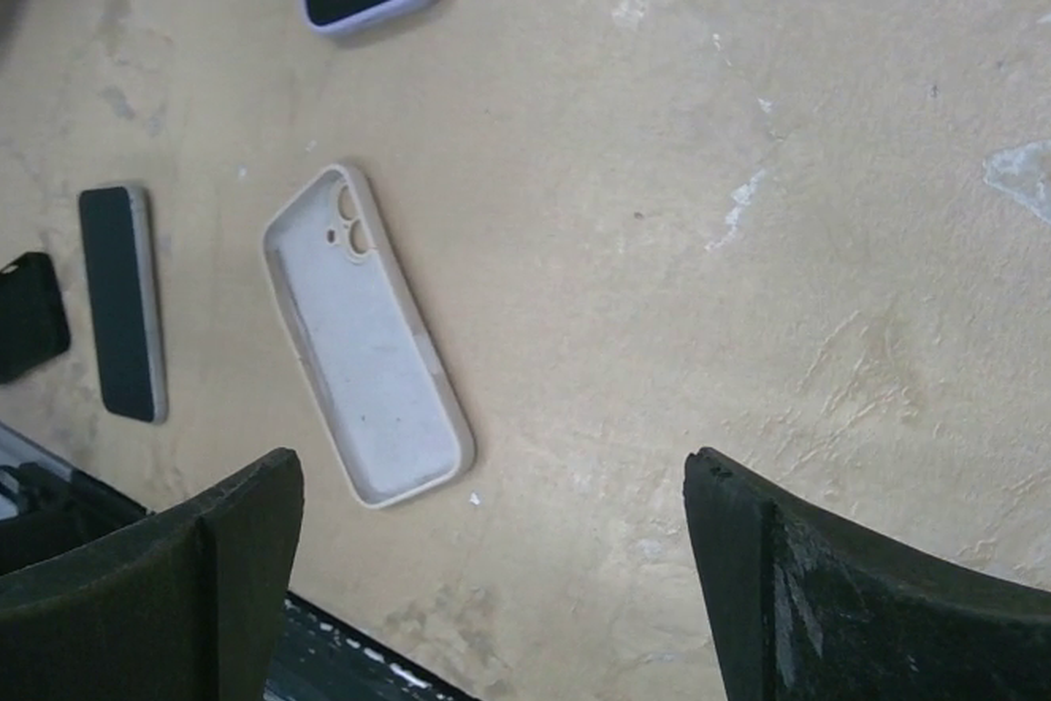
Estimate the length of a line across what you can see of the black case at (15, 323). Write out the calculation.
True span ~ 8.1 cm
Endpoints: (1, 269), (28, 371)
Span in pixels = sqrt((28 - 1)**2 + (371 - 269)**2) = 106 px
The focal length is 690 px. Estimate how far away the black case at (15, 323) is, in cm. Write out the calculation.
Distance from the camera = focal length * true span / span in pixels = 690 * 8.1 / 106 = 52.7 cm
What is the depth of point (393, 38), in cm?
29.2
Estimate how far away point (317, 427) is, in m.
0.36
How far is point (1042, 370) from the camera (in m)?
0.19
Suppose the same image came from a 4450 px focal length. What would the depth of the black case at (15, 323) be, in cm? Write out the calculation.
Distance from the camera = focal length * true span / span in pixels = 4450 * 8.1 / 106 = 340.0 cm
